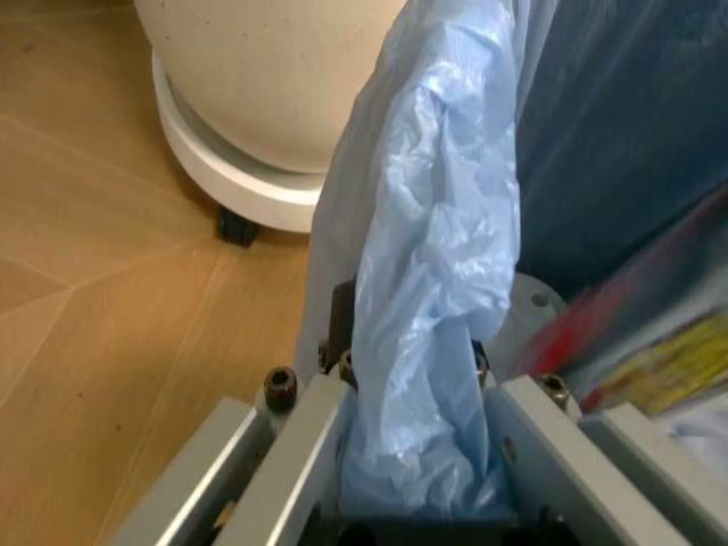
Of the point at (121,406) and the point at (131,29), the camera is farther from the point at (131,29).
Weighing the point at (109,489) against the point at (246,358) for camera distance, the nearer is the point at (109,489).
Measured from the camera, the point at (166,378) is 434 millimetres away.
The estimated distance from the point at (121,406) to the point at (220,377) is 106 millimetres.
Along the camera's viewing axis, the point at (220,377) is 450 millimetres out.
Looking through the camera, the point at (176,135) is about 462 millimetres away.
The point at (166,378) and the point at (176,135) sit about 224 millimetres from each other.
Straight-line distance, the point at (109,489) to the point at (246,358): 169 millimetres.
